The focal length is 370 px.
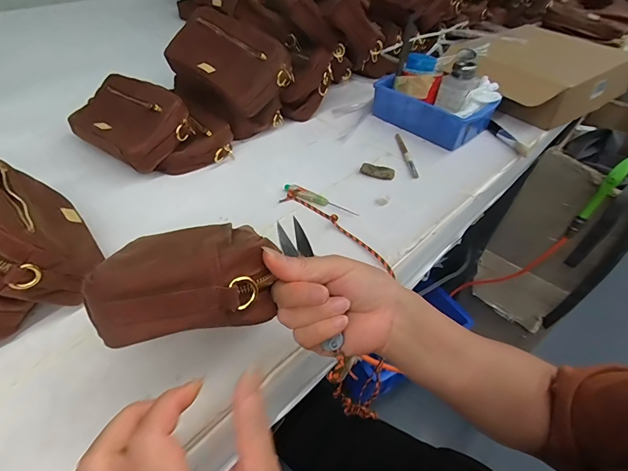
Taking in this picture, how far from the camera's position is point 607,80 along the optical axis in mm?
773

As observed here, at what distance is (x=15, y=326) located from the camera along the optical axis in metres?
0.35

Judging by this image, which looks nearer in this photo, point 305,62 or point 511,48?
point 305,62

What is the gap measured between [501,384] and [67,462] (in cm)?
35.4

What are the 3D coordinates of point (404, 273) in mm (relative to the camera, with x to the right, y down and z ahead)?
(127, 53, 517)

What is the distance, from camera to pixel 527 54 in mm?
874

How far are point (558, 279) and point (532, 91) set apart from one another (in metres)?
0.46

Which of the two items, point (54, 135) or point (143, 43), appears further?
point (143, 43)

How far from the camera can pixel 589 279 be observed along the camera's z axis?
879mm

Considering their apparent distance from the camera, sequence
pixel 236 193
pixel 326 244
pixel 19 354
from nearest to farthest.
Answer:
pixel 19 354 → pixel 326 244 → pixel 236 193

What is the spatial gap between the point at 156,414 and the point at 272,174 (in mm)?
434

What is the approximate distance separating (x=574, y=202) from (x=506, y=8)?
65.8 cm

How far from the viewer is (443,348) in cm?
29.9

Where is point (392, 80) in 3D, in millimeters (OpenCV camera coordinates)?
(147, -292, 698)

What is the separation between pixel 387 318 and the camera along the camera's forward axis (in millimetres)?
271

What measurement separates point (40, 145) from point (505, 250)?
106.3 centimetres

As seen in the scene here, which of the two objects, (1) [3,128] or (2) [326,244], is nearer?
(2) [326,244]

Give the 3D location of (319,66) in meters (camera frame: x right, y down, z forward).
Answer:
(0.010, -0.296, 0.650)

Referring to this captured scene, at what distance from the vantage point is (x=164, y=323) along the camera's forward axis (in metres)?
0.23

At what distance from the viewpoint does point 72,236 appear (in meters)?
0.39

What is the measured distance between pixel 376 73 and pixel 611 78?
1.585ft

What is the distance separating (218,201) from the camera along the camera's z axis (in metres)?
0.52

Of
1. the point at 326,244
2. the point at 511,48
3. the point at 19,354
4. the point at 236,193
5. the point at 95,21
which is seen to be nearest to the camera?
the point at 19,354
